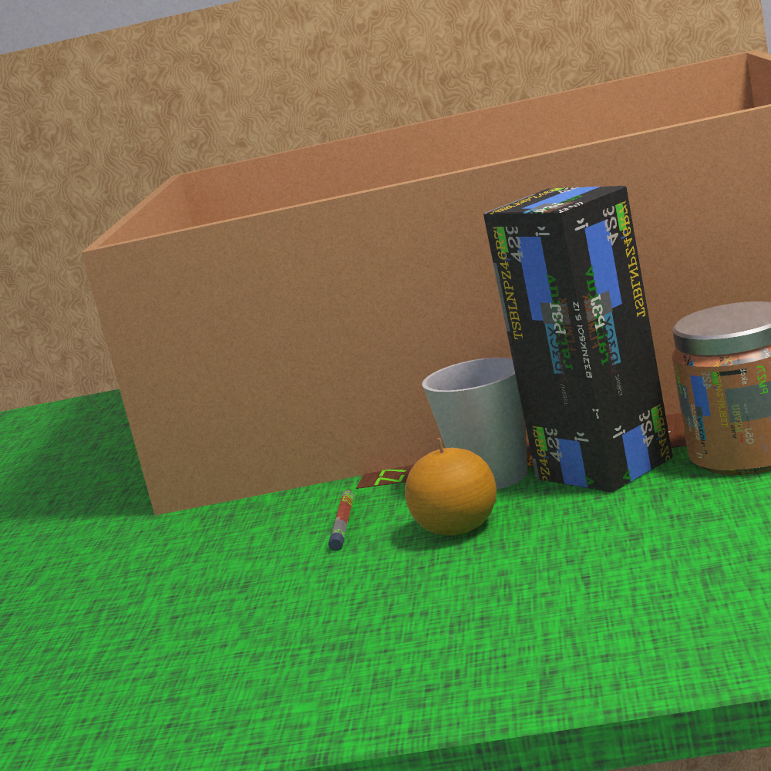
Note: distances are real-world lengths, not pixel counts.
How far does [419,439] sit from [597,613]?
333 millimetres

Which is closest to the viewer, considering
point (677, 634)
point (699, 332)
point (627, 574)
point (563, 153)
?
point (677, 634)

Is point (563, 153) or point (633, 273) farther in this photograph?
point (563, 153)

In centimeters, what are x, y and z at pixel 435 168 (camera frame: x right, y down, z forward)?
(5.0, -22.0, 147.3)

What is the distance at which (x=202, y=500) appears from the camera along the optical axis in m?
1.166

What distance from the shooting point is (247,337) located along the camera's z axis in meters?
1.126

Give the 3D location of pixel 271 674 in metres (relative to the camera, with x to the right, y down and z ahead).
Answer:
(-0.067, 0.170, 0.854)

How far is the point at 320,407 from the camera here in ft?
3.741

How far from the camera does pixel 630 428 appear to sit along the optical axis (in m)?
1.011

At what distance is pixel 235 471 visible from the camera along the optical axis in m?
1.158

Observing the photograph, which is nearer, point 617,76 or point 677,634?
point 677,634

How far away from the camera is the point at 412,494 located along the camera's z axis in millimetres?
980

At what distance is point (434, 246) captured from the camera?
1101 millimetres

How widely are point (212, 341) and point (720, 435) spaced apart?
39.6 cm

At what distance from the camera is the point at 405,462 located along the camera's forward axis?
1.151 m

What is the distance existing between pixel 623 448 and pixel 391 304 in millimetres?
220

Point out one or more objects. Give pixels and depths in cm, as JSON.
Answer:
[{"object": "cup", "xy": [482, 414], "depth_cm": 103.5}, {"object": "pencil", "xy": [341, 520], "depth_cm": 104.2}]

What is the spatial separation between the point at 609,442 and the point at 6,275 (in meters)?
1.038
